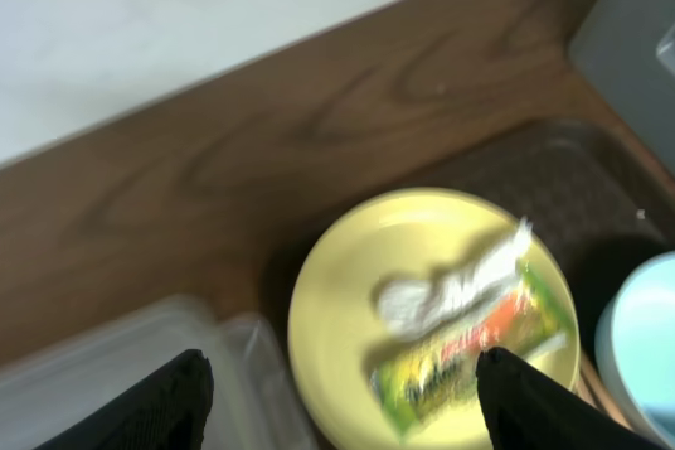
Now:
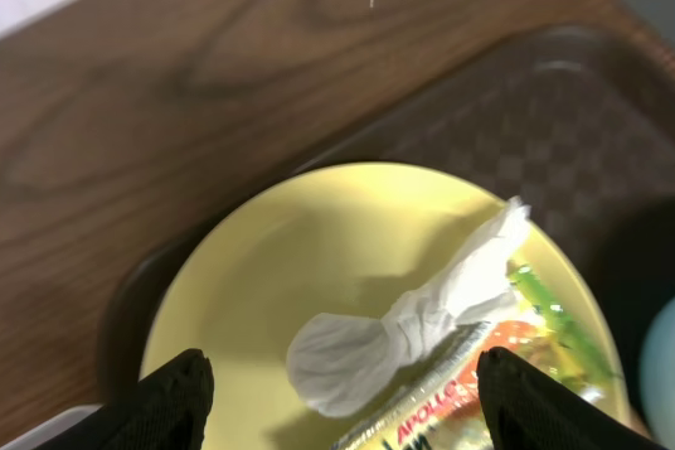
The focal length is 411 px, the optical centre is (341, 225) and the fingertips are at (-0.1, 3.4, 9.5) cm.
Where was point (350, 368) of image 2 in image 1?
[415, 311]
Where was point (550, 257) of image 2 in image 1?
[543, 261]
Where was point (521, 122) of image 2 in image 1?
[534, 177]
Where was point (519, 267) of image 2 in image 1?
[523, 265]
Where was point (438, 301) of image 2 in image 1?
[472, 278]
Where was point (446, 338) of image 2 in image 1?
[475, 298]
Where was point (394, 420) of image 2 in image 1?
[440, 344]
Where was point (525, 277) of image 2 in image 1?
[527, 271]
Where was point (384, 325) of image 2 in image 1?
[437, 288]
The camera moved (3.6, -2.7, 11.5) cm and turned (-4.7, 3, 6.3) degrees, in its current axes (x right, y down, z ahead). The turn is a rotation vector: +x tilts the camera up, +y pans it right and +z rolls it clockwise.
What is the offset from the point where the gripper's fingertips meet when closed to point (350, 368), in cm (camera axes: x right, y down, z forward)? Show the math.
In image 1: (415, 311)
Lens distortion: small
With the camera's turn undone = (415, 311) rotated by (4.7, -3, -6.3) degrees = (399, 269)
Shift in y = 269 - 368 = -99 px
Pixels from centre = 269 - 225 = 44 px
Depth = (focal length * move down - pixels from centre * move ahead) / shift = (411 * (-2.7) - 44 * 11.5) / (-99) = (-1109.7 - 506) / (-99) = -1615.7 / (-99) = 16.3 cm
Right of the camera = (x - centre x) * depth / focal length = (350 - 341) * 16.3 / 411 = 0.4 cm
Down from the camera = (y - centre y) * depth / focal length = (368 - 225) * 16.3 / 411 = 5.7 cm
From the fingertips = (right, down, depth) - fingertips = (0.4, 5.7, 16.3) - (-0.1, 3.4, 9.5) = (0.5, 2.3, 6.8) cm
Between the fingers? no
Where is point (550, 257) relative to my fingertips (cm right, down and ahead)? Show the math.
In image 1: (543, 261)
Lens distortion: small
With the camera's turn undone = (543, 261) rotated by (4.7, -3, -6.3) degrees = (517, 206)
Shift in y = 206 - 257 = -51 px
Pixels from centre = 206 - 225 = -19 px
Depth = (focal length * move down - pixels from centre * move ahead) / shift = (411 * (-2.7) - (-19) * 11.5) / (-51) = (-1109.7 - (-218.5)) / (-51) = -891.2 / (-51) = 17.5 cm
Right of the camera = (x - centre x) * depth / focal length = (550 - 341) * 17.5 / 411 = 8.9 cm
Down from the camera = (y - centre y) * depth / focal length = (257 - 225) * 17.5 / 411 = 1.4 cm
From the fingertips = (right, down, depth) - fingertips = (8.9, 1.4, 17.5) - (-0.1, 3.4, 9.5) = (9.0, -2.0, 8.0) cm
Between the fingers? no
